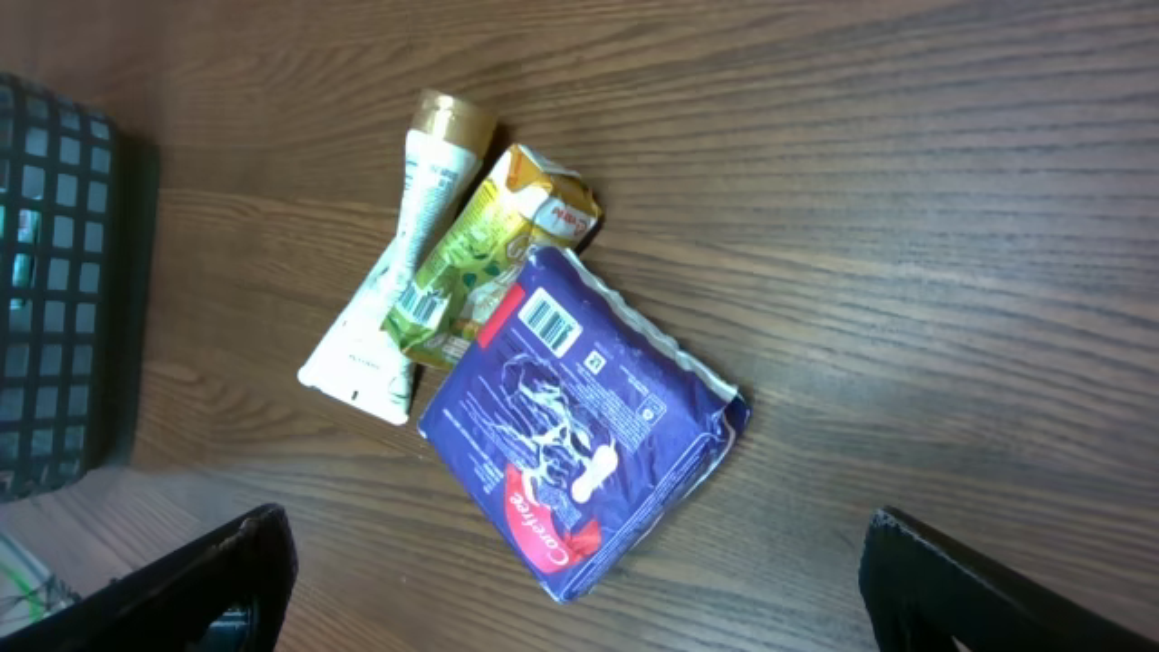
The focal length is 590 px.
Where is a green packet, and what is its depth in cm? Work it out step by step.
Location: (533, 209)
Opposite edges: (409, 357), (565, 170)
Apparent size = √((565 - 409)² + (357 - 170)²) = 244 px
Real size ≈ 13.2 cm
Distance = focal length · real size / apparent size = 590 · 13.2 / 244 = 31.9 cm
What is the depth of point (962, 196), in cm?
25.4
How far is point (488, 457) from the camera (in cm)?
29.6
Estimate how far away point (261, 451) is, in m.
0.472
